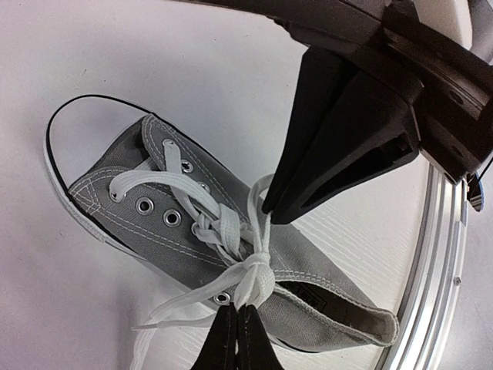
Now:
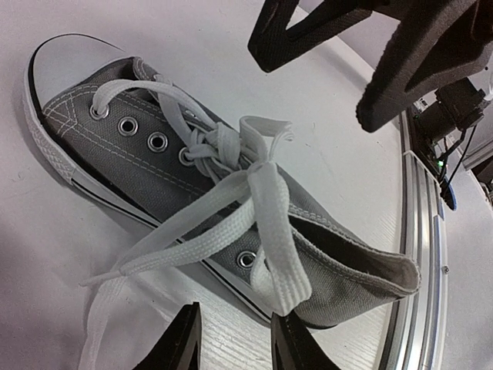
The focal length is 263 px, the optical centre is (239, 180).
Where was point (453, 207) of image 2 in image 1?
[479, 208]
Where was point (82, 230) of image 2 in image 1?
[120, 277]
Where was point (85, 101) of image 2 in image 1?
[104, 185]
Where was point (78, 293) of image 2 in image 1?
[122, 325]
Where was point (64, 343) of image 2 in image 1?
[114, 361]
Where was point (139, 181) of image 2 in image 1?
[160, 256]
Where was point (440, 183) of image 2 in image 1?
[469, 181]
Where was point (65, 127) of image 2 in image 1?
[92, 209]
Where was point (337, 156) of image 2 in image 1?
hidden
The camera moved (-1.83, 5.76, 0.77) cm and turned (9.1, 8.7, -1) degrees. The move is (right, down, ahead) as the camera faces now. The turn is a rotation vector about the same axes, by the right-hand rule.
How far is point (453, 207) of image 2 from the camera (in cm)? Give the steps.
In image 1: (479, 208)
Lens distortion: too large to triangulate
Depth by eye ≈ 34.5 cm
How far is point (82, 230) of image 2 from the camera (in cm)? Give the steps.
In image 1: (120, 277)
Lens distortion: too large to triangulate
Depth by eye ≈ 11.8 cm
